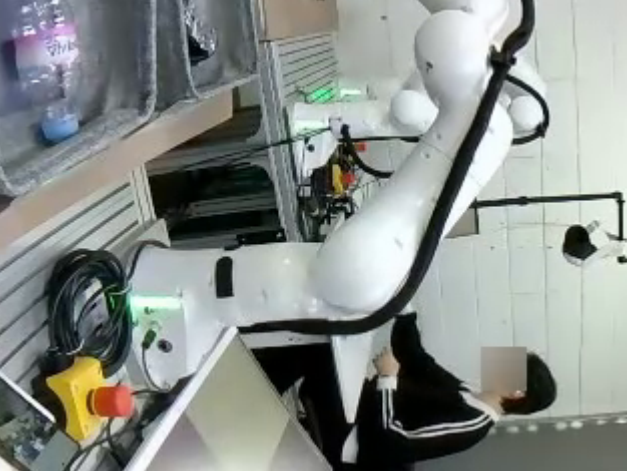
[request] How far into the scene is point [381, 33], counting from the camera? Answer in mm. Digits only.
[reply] 3570
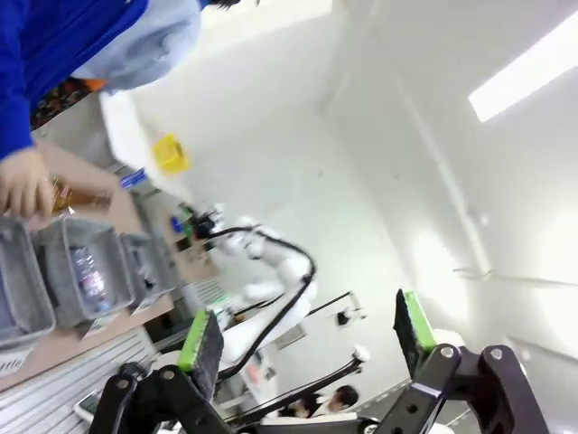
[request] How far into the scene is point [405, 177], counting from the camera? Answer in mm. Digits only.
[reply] 2811
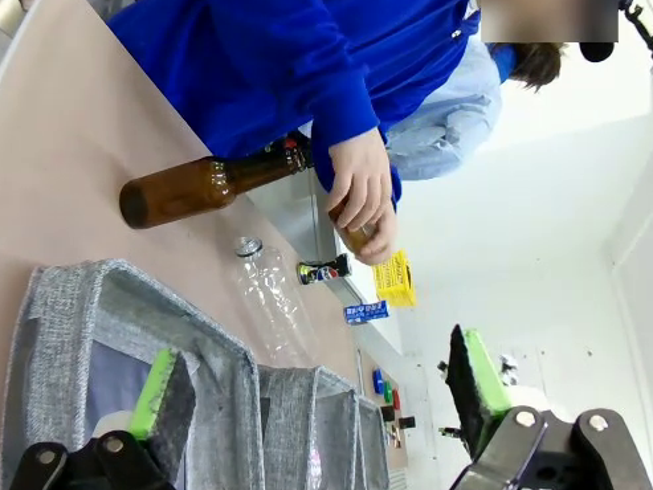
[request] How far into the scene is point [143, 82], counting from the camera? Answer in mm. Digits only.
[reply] 542
